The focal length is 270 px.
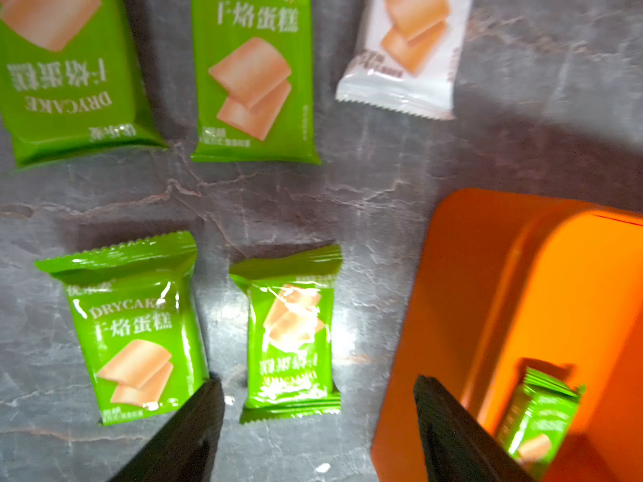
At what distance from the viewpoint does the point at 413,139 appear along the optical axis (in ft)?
0.446

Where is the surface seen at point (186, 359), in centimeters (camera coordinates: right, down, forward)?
(-6.3, 5.2, 12.6)

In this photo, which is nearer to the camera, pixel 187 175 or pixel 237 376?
pixel 187 175

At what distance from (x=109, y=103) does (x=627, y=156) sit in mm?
272

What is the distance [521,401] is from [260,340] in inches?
7.15

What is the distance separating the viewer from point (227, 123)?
0.103m

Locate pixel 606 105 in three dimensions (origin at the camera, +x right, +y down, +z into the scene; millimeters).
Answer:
(162, -73, 154)

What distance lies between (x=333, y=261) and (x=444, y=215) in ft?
0.203

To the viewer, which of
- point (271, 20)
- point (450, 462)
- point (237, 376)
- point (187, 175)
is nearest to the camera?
point (450, 462)

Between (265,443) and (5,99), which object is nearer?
(5,99)

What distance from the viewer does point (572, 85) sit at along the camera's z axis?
14.6 centimetres

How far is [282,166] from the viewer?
0.416 feet

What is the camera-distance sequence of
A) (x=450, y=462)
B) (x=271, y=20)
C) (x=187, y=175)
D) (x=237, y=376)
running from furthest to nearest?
(x=237, y=376) > (x=187, y=175) > (x=271, y=20) > (x=450, y=462)

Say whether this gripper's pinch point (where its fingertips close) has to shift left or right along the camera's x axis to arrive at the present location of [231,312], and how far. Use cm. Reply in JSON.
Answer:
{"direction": "left", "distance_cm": 4.6}

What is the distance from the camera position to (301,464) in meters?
0.172

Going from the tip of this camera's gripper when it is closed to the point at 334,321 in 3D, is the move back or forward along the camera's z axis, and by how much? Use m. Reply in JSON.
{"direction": "forward", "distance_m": 0.058}

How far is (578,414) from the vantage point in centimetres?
21.4

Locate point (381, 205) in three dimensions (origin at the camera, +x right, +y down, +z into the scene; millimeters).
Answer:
(31, -17, 141)

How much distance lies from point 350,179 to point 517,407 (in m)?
0.187

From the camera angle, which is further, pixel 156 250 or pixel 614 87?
pixel 614 87

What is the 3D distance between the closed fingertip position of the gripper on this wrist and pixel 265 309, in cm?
4.5

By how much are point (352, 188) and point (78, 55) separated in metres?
0.113

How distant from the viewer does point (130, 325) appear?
0.380ft

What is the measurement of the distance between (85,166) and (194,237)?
0.049 m

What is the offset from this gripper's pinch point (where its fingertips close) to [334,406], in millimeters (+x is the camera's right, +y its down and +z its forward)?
(8, 37, 56)

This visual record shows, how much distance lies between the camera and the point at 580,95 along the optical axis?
0.149m

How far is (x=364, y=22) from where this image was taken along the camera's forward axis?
0.109 m
